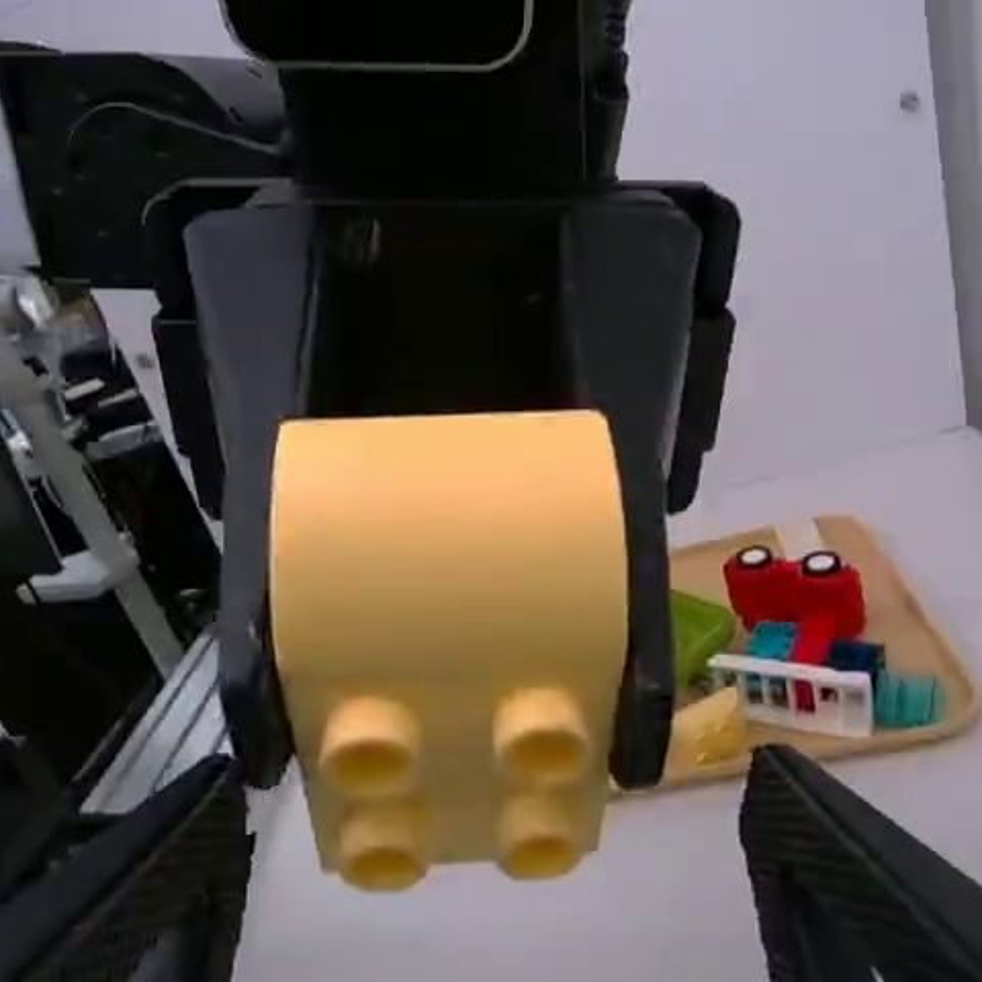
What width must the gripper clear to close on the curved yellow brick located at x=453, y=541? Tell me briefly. Around 1.3 in across.
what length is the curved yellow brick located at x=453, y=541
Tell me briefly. I'd put the curved yellow brick located at x=453, y=541 at 1.9 in.
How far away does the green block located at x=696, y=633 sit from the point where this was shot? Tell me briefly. Close to 22.0 in.
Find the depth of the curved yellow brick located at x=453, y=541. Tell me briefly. That's 2.8 in.
